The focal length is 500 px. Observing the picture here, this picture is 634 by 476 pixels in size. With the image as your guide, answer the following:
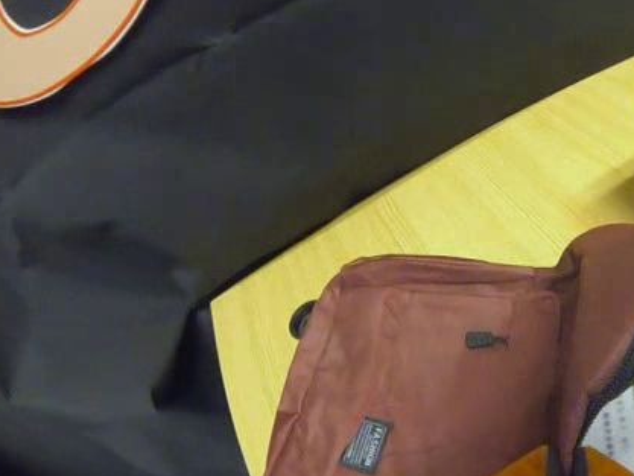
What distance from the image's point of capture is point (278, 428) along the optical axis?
38.1 centimetres

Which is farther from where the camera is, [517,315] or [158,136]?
[158,136]

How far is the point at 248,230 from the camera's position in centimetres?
62.4

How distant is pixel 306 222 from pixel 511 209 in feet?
0.88

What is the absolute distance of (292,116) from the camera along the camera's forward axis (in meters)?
0.52

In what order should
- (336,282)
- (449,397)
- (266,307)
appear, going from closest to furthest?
1. (449,397)
2. (336,282)
3. (266,307)

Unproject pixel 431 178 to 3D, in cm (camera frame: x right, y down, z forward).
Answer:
(14.5, -8.7, 61.5)

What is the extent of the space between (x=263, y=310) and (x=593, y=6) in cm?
60.7

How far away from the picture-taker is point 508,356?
0.34 metres

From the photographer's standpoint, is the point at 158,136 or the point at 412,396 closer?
the point at 412,396

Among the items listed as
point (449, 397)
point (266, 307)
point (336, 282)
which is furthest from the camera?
point (266, 307)

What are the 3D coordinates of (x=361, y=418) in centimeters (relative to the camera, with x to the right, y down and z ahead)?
(2.5, 16.1, 36.7)

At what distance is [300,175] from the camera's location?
0.58m

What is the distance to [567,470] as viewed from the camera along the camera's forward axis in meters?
0.11

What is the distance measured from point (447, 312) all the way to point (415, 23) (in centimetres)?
33.3

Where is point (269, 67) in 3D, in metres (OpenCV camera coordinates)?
(-0.062, -0.187, 0.469)

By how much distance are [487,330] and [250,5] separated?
0.39 meters

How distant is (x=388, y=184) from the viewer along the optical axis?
643mm

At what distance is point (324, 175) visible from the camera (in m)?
0.59

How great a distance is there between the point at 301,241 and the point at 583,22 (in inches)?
19.43

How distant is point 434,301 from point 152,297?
417 mm

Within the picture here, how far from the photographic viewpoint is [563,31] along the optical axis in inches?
19.91

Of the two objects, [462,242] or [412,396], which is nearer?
[412,396]
